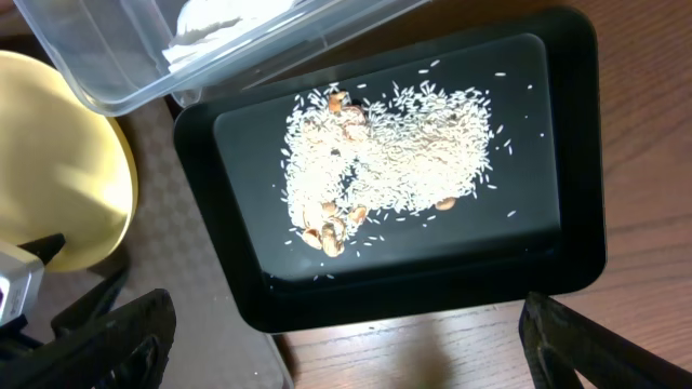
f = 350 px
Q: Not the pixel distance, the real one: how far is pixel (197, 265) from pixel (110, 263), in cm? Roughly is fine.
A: 9 centimeters
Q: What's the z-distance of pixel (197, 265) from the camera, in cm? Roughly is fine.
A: 32 centimeters
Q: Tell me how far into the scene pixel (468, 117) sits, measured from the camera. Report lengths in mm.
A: 251 millimeters
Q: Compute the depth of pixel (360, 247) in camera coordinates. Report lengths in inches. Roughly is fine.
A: 12 inches
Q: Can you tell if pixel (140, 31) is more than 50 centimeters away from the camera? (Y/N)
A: N
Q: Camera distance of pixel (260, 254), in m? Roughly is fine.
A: 0.31 meters
